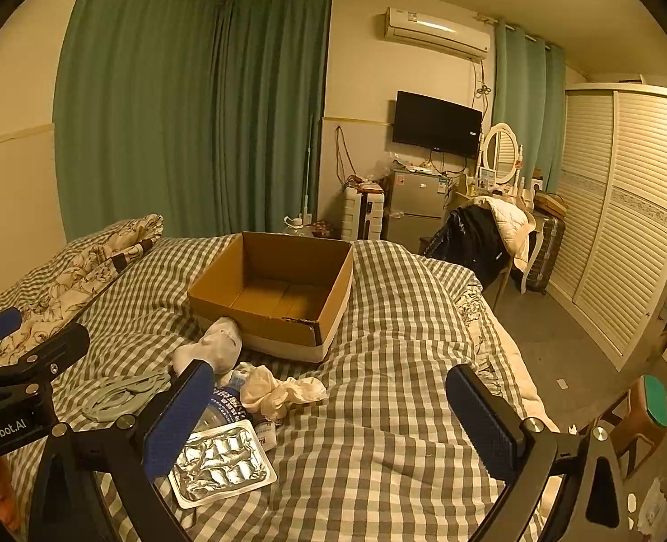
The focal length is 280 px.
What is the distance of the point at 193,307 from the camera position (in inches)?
15.50

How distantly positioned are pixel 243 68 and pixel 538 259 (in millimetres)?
2992

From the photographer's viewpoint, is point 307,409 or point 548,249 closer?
point 307,409

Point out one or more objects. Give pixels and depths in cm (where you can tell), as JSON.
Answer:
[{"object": "grey-green folding hanger", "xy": [124, 393]}, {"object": "clear water bottle", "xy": [226, 409]}, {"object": "crumpled cream cloth", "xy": [282, 391], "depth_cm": 27.1}, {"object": "white sock", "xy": [216, 343], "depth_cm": 32.4}, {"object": "stool", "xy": [648, 409]}, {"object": "foil blister pack", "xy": [221, 465], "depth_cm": 18.5}]

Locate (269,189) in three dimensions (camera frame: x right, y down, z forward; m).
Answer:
(-0.546, -0.704, 2.271)

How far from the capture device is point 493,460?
0.195 ft

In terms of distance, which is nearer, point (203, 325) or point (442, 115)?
point (203, 325)

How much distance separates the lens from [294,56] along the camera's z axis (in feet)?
5.908

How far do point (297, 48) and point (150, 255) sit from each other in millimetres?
2193

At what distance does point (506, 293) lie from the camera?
78.54 inches

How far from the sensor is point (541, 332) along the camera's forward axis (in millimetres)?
1537

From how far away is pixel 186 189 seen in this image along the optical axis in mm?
1765

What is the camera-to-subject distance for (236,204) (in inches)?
91.19

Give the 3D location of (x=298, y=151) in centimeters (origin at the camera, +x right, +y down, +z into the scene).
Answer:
(-28.5, -98.8, 215.1)

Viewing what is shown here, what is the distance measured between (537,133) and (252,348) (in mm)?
2736

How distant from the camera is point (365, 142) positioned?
2052mm

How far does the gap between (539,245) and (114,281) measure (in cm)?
249.6

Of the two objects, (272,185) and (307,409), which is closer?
(307,409)
